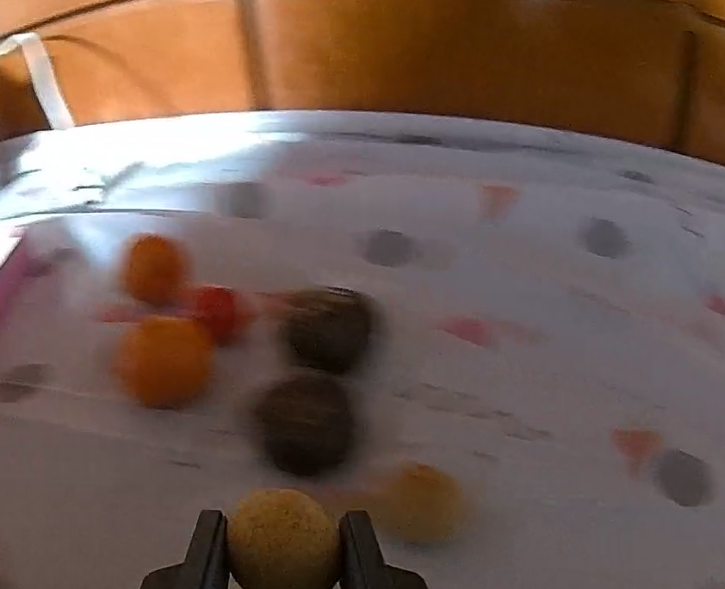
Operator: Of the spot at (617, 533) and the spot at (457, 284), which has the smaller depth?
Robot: spot at (617, 533)
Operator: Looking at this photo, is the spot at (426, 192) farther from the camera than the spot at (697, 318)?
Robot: Yes
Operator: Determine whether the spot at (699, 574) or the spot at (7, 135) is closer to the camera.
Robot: spot at (699, 574)
